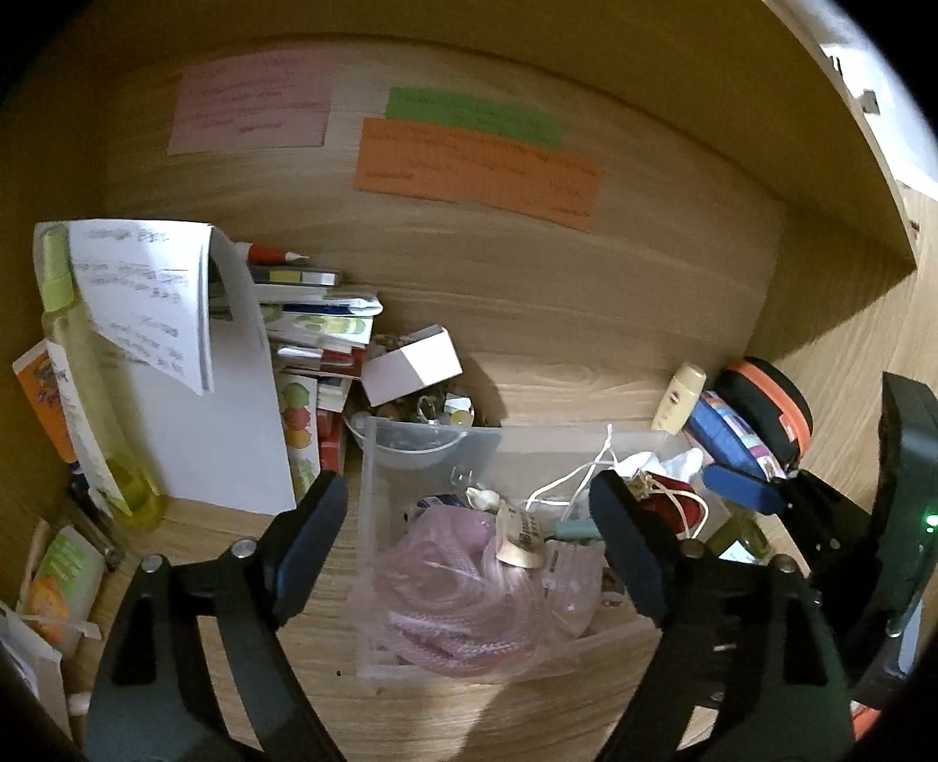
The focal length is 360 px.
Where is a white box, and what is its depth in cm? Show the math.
Position in the image: (410, 364)
Edge pixels: (362, 383), (454, 347)
Apparent span = sqrt((454 - 362)^2 + (383 - 347)^2) = 99 px
Actual span: about 7.2 cm
Distance = focal length * actual span / apparent span = 360 * 7.2 / 99 = 26.2 cm
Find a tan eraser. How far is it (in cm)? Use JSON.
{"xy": [519, 543], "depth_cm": 16.2}
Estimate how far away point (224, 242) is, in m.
0.10
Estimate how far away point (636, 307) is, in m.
0.35
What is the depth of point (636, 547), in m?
0.08
